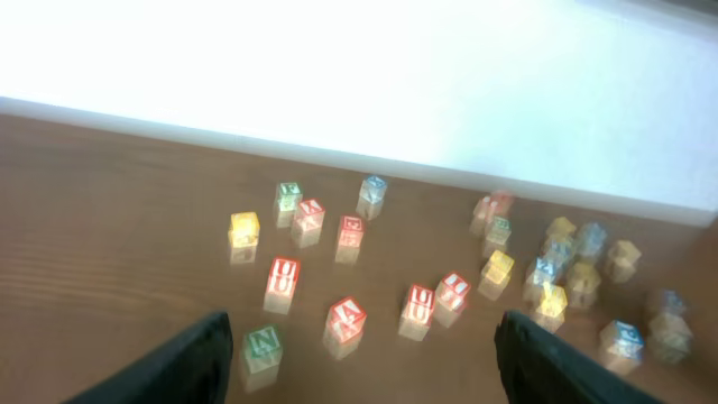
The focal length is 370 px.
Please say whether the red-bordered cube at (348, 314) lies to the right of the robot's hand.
no
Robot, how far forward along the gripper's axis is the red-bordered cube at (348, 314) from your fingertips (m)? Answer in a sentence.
The axial distance from the jaws to the red-bordered cube at (348, 314) is 0.219 m.
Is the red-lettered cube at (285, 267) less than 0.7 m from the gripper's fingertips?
yes
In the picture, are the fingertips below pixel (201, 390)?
No.
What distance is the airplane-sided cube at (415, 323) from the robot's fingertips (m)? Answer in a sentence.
The gap from the gripper tips to the airplane-sided cube at (415, 323) is around 0.356 m.
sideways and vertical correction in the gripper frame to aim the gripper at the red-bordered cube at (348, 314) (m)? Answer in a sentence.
To center the red-bordered cube at (348, 314) on the tool axis, the gripper moves 0.013 m left and 0.200 m down.
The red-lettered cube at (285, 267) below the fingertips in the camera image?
No.
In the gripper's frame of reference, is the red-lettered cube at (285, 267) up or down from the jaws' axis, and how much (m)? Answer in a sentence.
For the arm to point straight at the red-lettered cube at (285, 267), its up/down shift in the gripper's frame is 0.172 m down.
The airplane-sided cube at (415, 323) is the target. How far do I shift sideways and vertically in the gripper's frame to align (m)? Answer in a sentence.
The alignment correction needed for the airplane-sided cube at (415, 323) in the gripper's frame is 0.064 m right and 0.244 m down.
